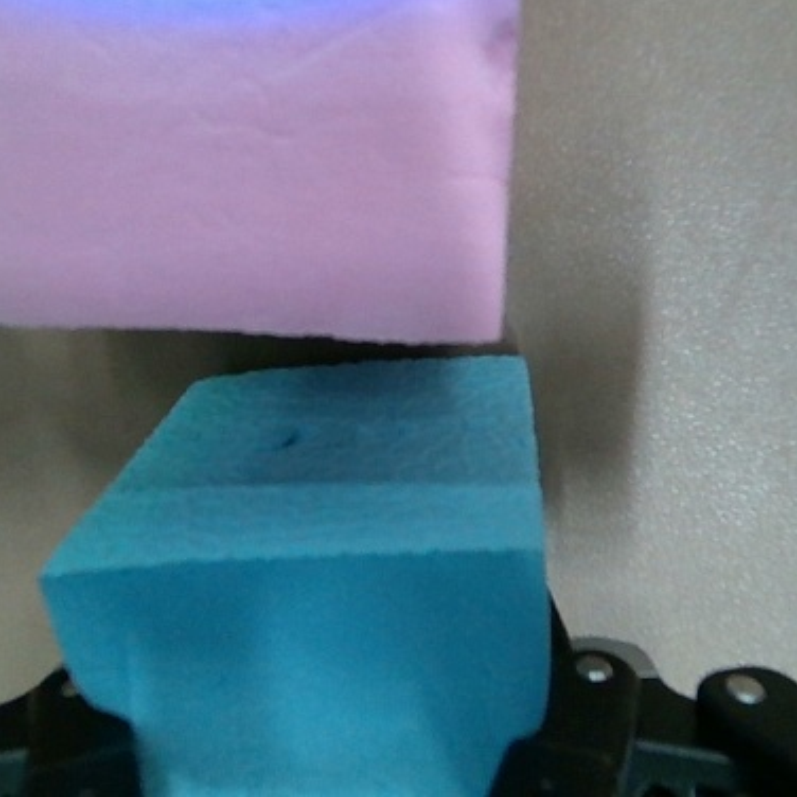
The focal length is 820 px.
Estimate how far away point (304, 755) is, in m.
0.099
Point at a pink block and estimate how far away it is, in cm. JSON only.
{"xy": [215, 7], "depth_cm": 7.8}
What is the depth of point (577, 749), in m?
0.091
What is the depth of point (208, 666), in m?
0.095
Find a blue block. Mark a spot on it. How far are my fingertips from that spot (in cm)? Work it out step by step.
Where the fingertips would meet: at (375, 590), depth ~ 16.4 cm
Blue block: at (299, 594), depth ~ 9.2 cm
Ahead = object depth - fingertip depth = 9.2 - 16.4 = -7.2 cm
Right of the fingertips ~ -0.4 cm
Down from the fingertips ~ -2.6 cm
Straight-line distance = sqrt(ahead**2 + right**2 + down**2) = sqrt((-7.2)**2 + (-0.4)**2 + (-2.6)**2) = 7.7 cm
